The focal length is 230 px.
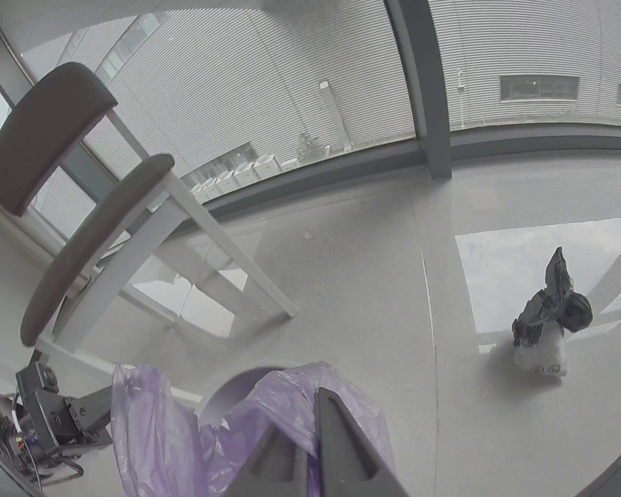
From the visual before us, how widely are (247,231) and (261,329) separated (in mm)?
440

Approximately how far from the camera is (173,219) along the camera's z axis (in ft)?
1.059

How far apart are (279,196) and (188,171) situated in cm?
46.4

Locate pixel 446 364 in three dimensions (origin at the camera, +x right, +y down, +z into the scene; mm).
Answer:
(251, 207, 359)

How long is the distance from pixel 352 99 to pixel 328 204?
35.3cm

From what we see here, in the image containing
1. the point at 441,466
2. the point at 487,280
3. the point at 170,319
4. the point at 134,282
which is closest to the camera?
the point at 441,466

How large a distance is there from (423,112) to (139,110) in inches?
40.50

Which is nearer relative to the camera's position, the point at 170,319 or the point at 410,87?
the point at 410,87

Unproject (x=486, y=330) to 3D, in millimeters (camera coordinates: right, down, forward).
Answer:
(334, 149, 362)

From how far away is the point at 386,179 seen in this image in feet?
2.472

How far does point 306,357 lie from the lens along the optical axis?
0.482 m

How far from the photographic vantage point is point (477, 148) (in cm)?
62.0

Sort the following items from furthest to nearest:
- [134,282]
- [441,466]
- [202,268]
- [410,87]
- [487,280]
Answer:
[134,282] → [202,268] → [410,87] → [487,280] → [441,466]

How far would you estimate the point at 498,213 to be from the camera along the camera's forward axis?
1.641 feet

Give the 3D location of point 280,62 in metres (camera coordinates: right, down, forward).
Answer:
(-0.091, -0.574, 0.621)

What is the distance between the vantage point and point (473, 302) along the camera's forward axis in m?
0.407

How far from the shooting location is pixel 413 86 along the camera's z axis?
0.550 m

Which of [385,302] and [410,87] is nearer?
[385,302]

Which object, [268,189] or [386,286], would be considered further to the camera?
[268,189]

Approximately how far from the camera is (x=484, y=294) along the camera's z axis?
40.5 centimetres

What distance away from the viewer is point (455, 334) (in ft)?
1.266

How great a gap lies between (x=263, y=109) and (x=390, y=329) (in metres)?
0.784

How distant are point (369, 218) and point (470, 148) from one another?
0.404 m
